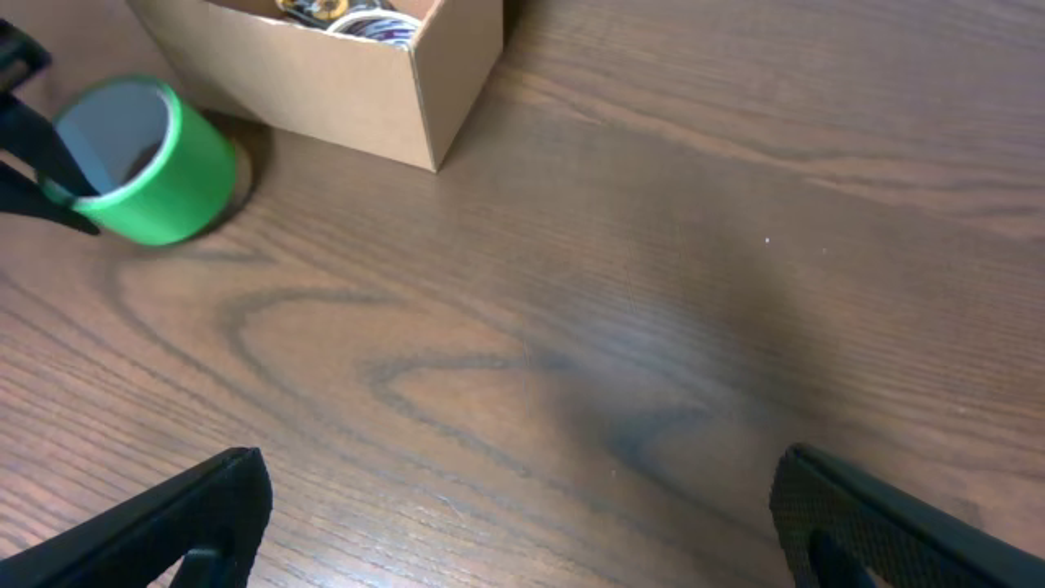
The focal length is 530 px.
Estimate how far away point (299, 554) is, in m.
0.253
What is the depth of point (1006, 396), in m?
0.292
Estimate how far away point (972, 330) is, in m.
0.310
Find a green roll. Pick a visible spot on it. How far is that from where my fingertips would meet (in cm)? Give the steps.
Where the fingertips would meet: at (516, 486), depth ≈ 9.5 cm
Green roll: at (165, 170), depth ≈ 28.1 cm
Ahead = object depth - fingertip depth = 28.1 - 9.5 = 18.6 cm
Right of the fingertips ≈ -18.8 cm
Down from the fingertips ≈ -9.9 cm
Straight-line distance = √(ahead² + right² + down²) = √(18.6² + (-18.8)² + (-9.9)²) = 28.2 cm
